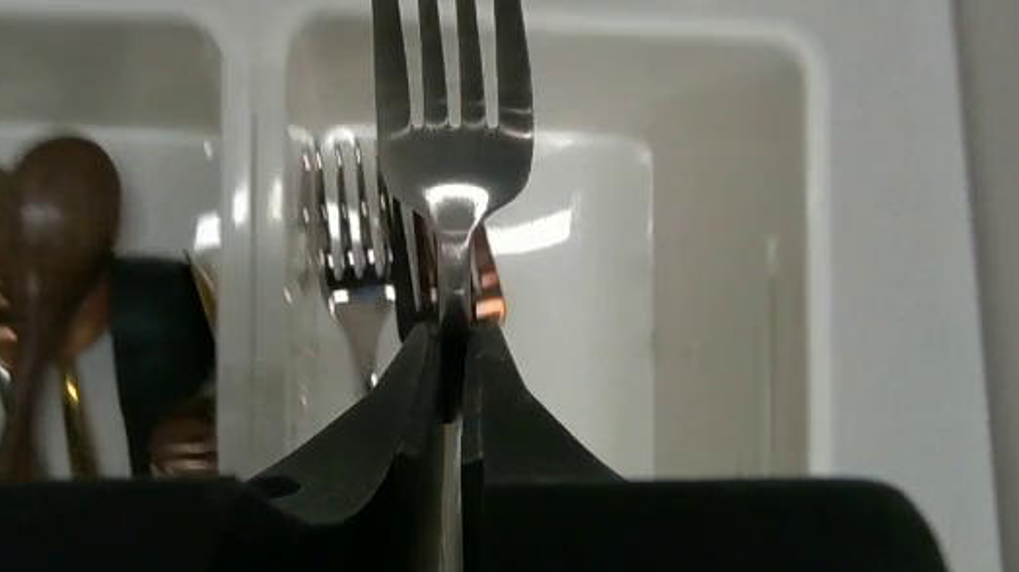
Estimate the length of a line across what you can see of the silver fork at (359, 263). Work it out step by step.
Physical size ≈ 2.1 cm
Opposite edges: (324, 269), (389, 259)
Size in the image = √((389 - 324)² + (269 - 259)²) = 66 px
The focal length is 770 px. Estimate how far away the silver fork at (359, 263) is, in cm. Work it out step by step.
Depth = focal length · physical size / size in the image = 770 · 2.1 / 66 = 24.5 cm
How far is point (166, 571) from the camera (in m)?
0.031
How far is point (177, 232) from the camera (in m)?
0.253
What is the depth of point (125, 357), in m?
0.220
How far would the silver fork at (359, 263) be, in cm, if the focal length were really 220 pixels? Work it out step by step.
Depth = focal length · physical size / size in the image = 220 · 2.1 / 66 = 7.0 cm
